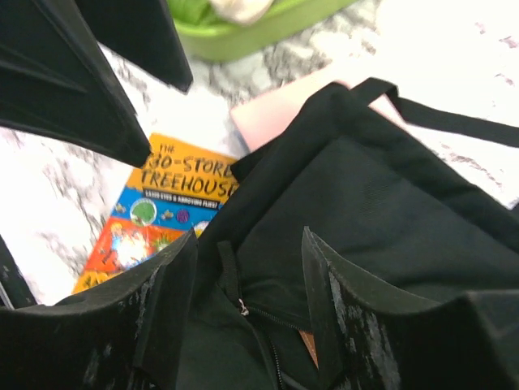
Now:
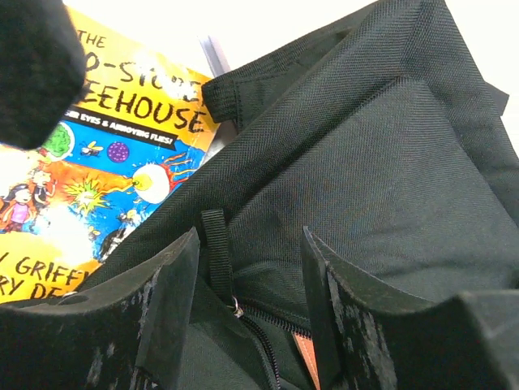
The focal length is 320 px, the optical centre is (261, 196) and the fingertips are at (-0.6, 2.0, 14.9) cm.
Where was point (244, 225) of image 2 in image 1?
[248, 250]
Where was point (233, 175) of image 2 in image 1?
[237, 214]
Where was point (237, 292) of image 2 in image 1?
[243, 298]
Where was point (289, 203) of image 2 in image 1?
[278, 232]
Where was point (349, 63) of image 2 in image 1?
[299, 133]
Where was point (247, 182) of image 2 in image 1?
[247, 219]
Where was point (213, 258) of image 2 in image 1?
[226, 274]
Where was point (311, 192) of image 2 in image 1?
[292, 222]
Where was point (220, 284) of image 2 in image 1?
[231, 292]
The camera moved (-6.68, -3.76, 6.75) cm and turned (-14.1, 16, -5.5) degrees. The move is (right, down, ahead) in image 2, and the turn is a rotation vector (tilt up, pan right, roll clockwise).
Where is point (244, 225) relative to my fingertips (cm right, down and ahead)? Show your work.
Match in image 1: (248, 250)
Lens distortion: small
With the camera's turn undone = (248, 250) rotated by (14.1, -16, 5.5) degrees = (154, 165)
Parallax in x = 154 - 244 = -90 px
Pixels from centre = 154 - 261 = -107 px
Depth = (focal length * move right - pixels from centre * move ahead) / parallax = (320 * (-6.68) - (-107) * 6.75) / (-90) = (-2137.6 - (-722.25)) / (-90) = -1415.35 / (-90) = 15.7 cm
Right of the camera = (x - centre x) * depth / focal length = (244 - 261) * 15.7 / 320 = -0.8 cm
Down from the camera = (y - centre y) * depth / focal length = (225 - 196) * 15.7 / 320 = 1.4 cm
From the fingertips = (right, down, depth) - fingertips = (-0.8, 1.4, 15.7) - (-0.6, 2.0, 14.9) = (-0.2, -0.6, 0.8) cm
If I closed now, would that point be between the fingertips? maybe
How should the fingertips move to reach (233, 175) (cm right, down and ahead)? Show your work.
Match in image 1: (237, 214)
Lens distortion: small
With the camera's turn undone = (237, 214) rotated by (14.1, -16, 5.5) degrees = (143, 125)
Parallax in x = 143 - 233 = -90 px
Pixels from centre = 143 - 261 = -118 px
Depth = (focal length * move right - pixels from centre * move ahead) / parallax = (320 * (-6.68) - (-118) * 6.75) / (-90) = (-2137.6 - (-796.5)) / (-90) = -1341.1 / (-90) = 14.9 cm
Right of the camera = (x - centre x) * depth / focal length = (233 - 261) * 14.9 / 320 = -1.3 cm
Down from the camera = (y - centre y) * depth / focal length = (175 - 196) * 14.9 / 320 = -1.0 cm
From the fingertips = (right, down, depth) - fingertips = (-1.3, -1.0, 14.9) - (-0.6, 2.0, 14.9) = (-0.7, -3.0, 0.0) cm
If I closed now, would that point be between the fingertips? no
